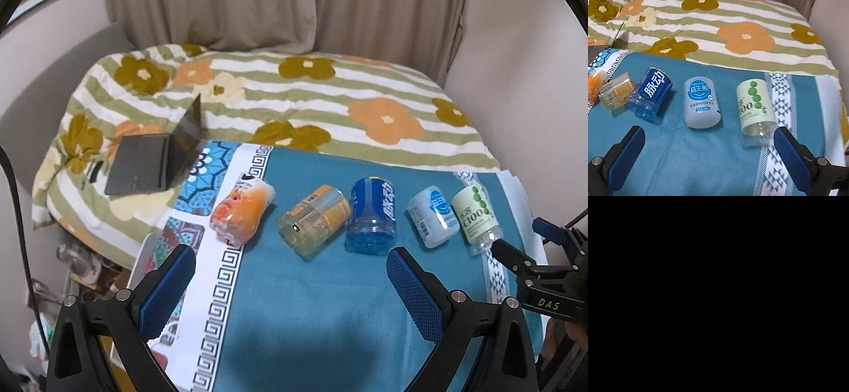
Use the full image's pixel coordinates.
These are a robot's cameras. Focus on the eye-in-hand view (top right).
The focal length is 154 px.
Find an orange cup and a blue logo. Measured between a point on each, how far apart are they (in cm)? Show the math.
Orange cup: pixel (590, 87), depth ≈ 28.2 cm
Blue logo: pixel (699, 89), depth ≈ 25.6 cm
Offset in the image plane ≈ 26.1 cm
Depth offset = 28.2 − 25.6 = 2.6 cm
Total distance = √(offset in the image plane² + depth offset²) = √(26.1² + 2.6²) = 26.2 cm
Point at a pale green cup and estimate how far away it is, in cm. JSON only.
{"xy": [755, 106], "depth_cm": 23.4}
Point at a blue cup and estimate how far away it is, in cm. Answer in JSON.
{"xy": [651, 95], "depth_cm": 25.8}
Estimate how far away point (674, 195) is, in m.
0.20
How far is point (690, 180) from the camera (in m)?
0.22
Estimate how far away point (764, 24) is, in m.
0.81
